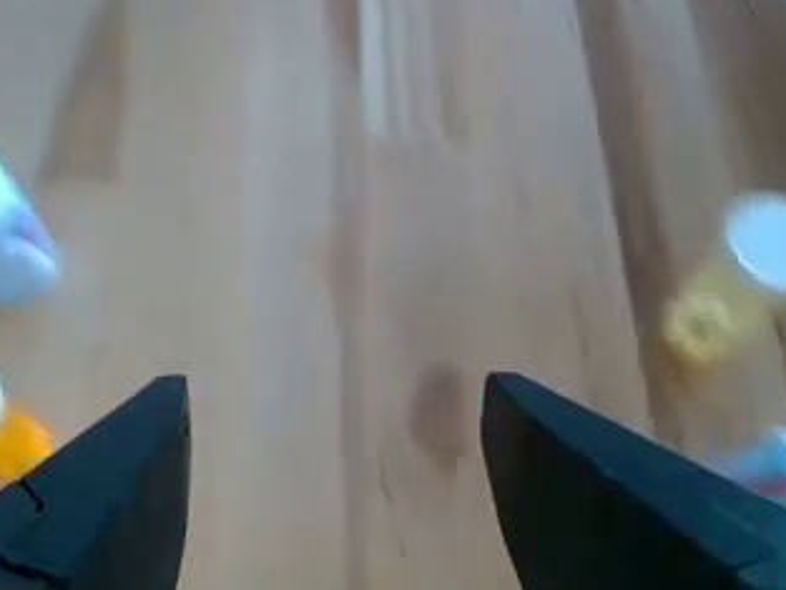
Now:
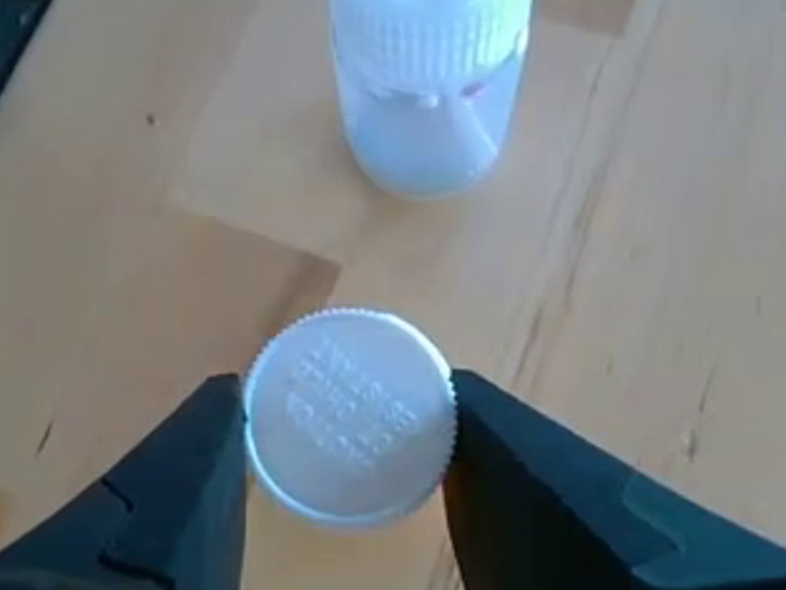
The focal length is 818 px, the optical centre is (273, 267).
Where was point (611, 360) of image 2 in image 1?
[137, 356]
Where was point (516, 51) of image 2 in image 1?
[16, 212]
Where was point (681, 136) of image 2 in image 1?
[153, 227]
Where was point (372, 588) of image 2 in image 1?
hidden
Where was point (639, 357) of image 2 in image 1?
[151, 350]
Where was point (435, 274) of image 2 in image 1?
[35, 342]
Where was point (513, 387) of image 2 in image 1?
[89, 388]
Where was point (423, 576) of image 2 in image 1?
hidden
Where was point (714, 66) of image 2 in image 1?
[163, 185]
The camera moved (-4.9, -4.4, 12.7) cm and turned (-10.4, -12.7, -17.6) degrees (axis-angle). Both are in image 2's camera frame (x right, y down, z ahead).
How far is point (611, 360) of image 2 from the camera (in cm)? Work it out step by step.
Match in image 1: (137, 356)
Lens distortion: small
With the camera's turn undone = (137, 356) rotated by (10.4, 12.7, 17.6) degrees = (320, 191)
Shift in x = 320 - 611 = -291 px
Pixels from centre = 320 - 273 = 47 px
Depth = (focal length * move right - pixels from centre * move ahead) / shift = (818 * (-4.9) - 47 * 12.7) / (-291) = (-4008.2 - 596.9) / (-291) = -4605.1 / (-291) = 15.8 cm
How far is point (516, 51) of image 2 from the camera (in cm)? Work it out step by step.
Match in image 1: (16, 212)
Lens distortion: small
With the camera's turn undone = (16, 212) rotated by (10.4, 12.7, 17.6) degrees = (248, 18)
Shift in x = 248 - 516 = -268 px
Pixels from centre = 248 - 273 = -25 px
Depth = (focal length * move right - pixels from centre * move ahead) / shift = (818 * (-4.9) - (-25) * 12.7) / (-268) = (-4008.2 - (-317.5)) / (-268) = -3690.7 / (-268) = 13.8 cm
